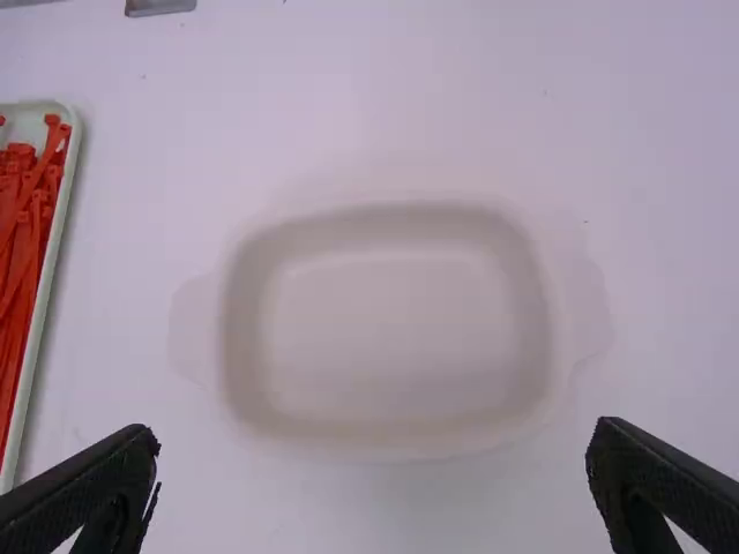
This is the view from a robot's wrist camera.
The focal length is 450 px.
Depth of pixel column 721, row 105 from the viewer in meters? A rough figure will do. Approximately 0.31 meters
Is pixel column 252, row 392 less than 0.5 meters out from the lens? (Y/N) Y
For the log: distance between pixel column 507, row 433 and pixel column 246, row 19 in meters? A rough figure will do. Approximately 0.37 meters
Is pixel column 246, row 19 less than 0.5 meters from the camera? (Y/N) Y
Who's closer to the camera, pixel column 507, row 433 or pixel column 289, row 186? Pixel column 507, row 433
